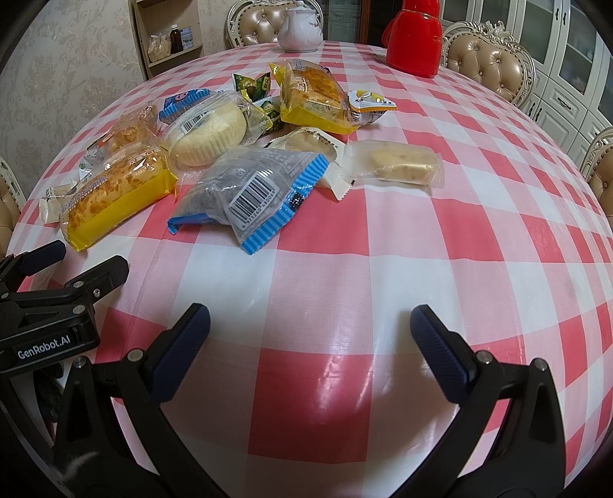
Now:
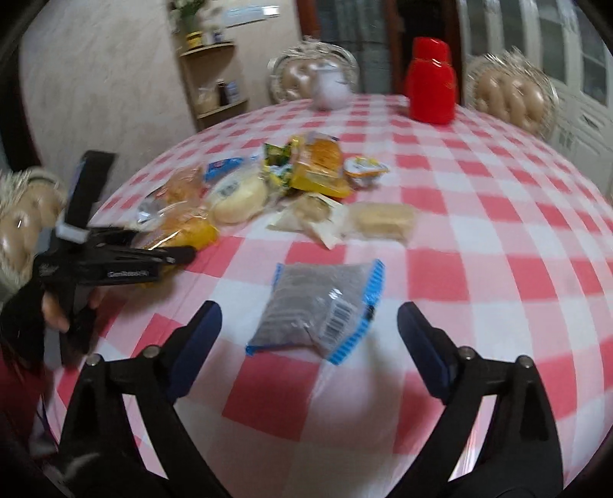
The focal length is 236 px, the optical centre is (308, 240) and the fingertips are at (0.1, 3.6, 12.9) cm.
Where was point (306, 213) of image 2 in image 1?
[305, 152]
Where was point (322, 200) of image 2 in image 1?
[322, 136]
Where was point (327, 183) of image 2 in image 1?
[329, 116]
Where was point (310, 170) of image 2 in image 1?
[308, 98]
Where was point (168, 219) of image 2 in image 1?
[114, 164]
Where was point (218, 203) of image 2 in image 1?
[181, 139]
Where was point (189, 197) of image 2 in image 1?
[142, 137]
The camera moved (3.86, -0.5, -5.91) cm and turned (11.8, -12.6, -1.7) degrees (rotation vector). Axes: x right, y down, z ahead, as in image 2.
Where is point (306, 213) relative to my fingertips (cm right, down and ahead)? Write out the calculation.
Same point in image 1: (305, 152)
Lens distortion: small
Without the rotation = (305, 152) rotated by (-11.8, 12.6, 1.7) degrees = (358, 204)
Shift in x = 358 − 306 = 52 px
Pixels from centre = 358 − 308 = 50 px
Depth = (focal length × move right − pixels from centre × move ahead) ÷ shift = (236 × 3.86 − 50 × (-5.91)) ÷ 52 = (910.96 − (-295.5)) ÷ 52 = 1206.46 ÷ 52 = 23.2 cm
Right of the camera = (x − centre x) × depth ÷ focal length = (306 − 308) × 23.2 ÷ 236 = -0.2 cm
Down from the camera = (y − centre y) × depth ÷ focal length = (213 − 240) × 23.2 ÷ 236 = -2.7 cm
From the fingertips = (right, down, depth) − fingertips = (-0.2, -2.7, 23.2) − (0.1, 3.6, 12.9) = (-0.3, -6.3, 10.3) cm
Would the fingertips close on that exact spot? no
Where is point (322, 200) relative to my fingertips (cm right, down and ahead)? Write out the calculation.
Same point in image 1: (322, 136)
Lens distortion: small
Without the rotation = (322, 136) rotated by (-11.8, 12.6, 1.7) degrees = (375, 188)
Shift in x = 375 − 322 = 53 px
Pixels from centre = 375 − 308 = 67 px
Depth = (focal length × move right − pixels from centre × move ahead) ÷ shift = (236 × 3.86 − 67 × (-5.91)) ÷ 53 = (910.96 − (-395.97)) ÷ 53 = 1306.93 ÷ 53 = 24.7 cm
Right of the camera = (x − centre x) × depth ÷ focal length = (322 − 308) × 24.7 ÷ 236 = 1.5 cm
Down from the camera = (y − centre y) × depth ÷ focal length = (200 − 240) × 24.7 ÷ 236 = -4.2 cm
From the fingertips = (right, down, depth) − fingertips = (1.5, -4.2, 24.7) − (0.1, 3.6, 12.9) = (1.4, -7.8, 11.8) cm
Would the fingertips close on that exact spot? no
